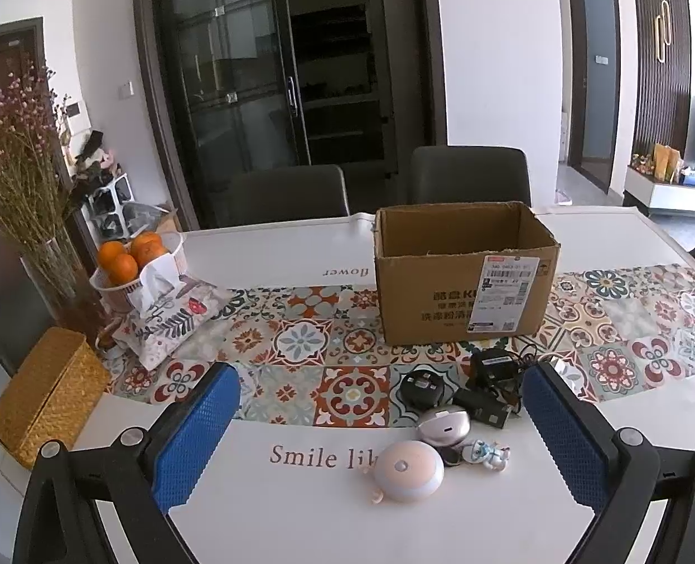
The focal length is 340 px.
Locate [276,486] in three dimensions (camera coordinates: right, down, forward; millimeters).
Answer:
(-86, 233, 338)

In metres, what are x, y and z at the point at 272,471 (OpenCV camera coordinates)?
(-0.093, 0.222, 0.354)

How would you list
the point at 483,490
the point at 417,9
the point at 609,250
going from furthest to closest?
the point at 417,9
the point at 609,250
the point at 483,490

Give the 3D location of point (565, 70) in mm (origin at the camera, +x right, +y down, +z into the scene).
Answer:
(2312, -2296, 2621)

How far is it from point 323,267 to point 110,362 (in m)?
0.48

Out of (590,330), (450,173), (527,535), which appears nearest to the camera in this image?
(527,535)

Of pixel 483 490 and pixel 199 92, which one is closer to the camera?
pixel 483 490

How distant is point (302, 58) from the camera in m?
2.63

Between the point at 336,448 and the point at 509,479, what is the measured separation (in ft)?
0.66

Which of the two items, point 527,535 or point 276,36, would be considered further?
point 276,36

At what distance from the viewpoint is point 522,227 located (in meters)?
0.49

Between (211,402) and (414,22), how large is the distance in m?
1.83

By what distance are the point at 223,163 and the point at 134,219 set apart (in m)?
0.66

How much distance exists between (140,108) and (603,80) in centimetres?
423.1

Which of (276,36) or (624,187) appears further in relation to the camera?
(624,187)

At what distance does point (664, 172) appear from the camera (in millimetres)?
1637

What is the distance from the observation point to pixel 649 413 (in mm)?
292

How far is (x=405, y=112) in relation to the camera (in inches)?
64.12

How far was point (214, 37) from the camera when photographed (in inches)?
54.45

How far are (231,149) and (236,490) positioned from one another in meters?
1.83

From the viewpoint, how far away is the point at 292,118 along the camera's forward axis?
1617 millimetres

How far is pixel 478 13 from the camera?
1093 millimetres

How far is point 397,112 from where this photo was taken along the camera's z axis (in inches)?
64.65
